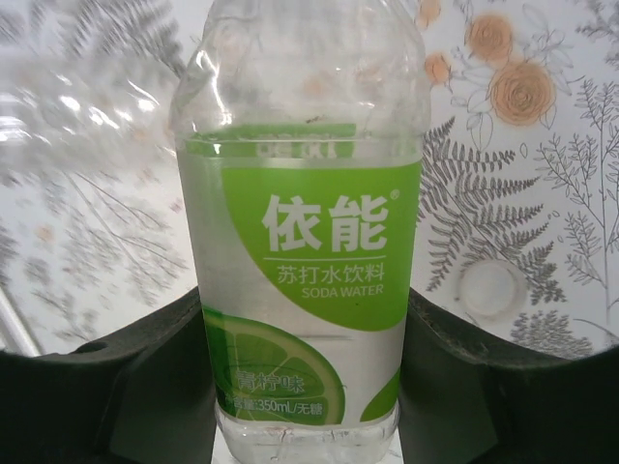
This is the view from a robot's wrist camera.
Input: Depth of the spot at pixel 564,314 from the viewer?
Output: 25.0 cm.
Input: Depth to the spot at pixel 456,45, please.
Output: 24.4 cm.
Input: How far off is the spot at pixel 496,148 from the spot at pixel 304,337?
Output: 21.3 cm.
Input: Which is at a greater distance from the camera, the spot at pixel 496,148 or the spot at pixel 304,337?
Output: The spot at pixel 496,148.
Input: How far do you reckon the spot at pixel 456,45 is from the spot at pixel 25,253?
Output: 32.5 cm.
Input: How far is the spot at pixel 25,253 from where the picture was taken?
Output: 26.5 cm.
Input: Tell me the distance between the camera and the spot at pixel 221,355.
Output: 9.5 cm.
